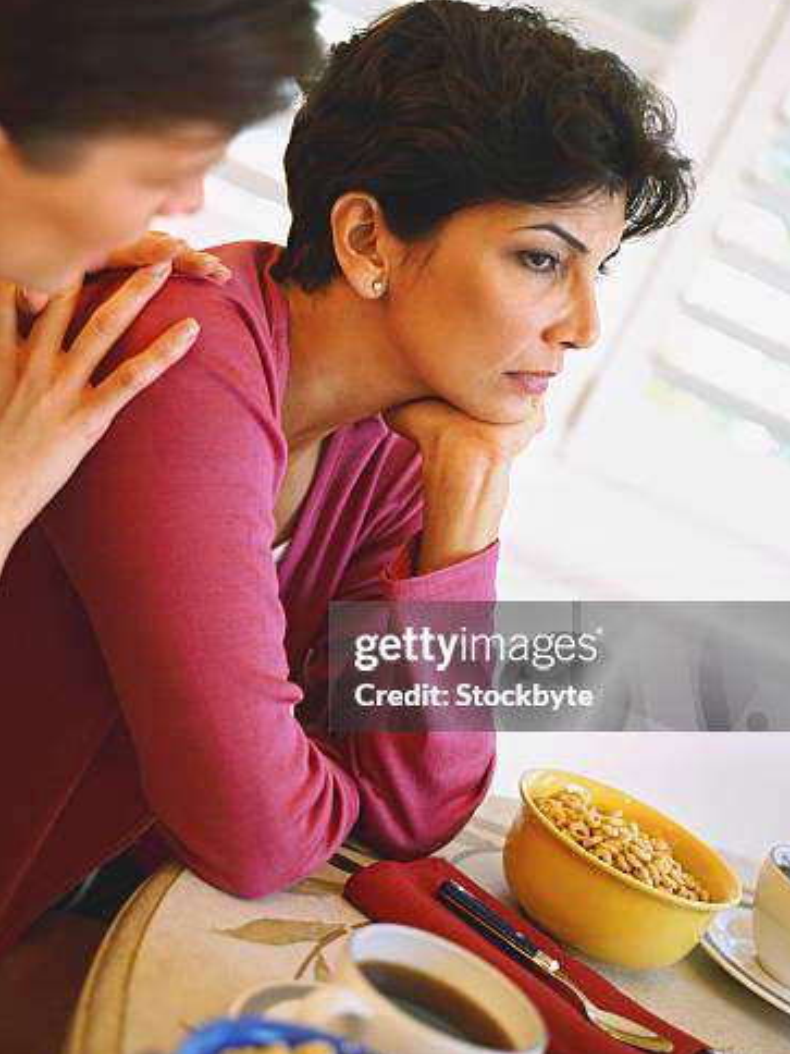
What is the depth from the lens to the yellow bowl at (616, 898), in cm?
101.1
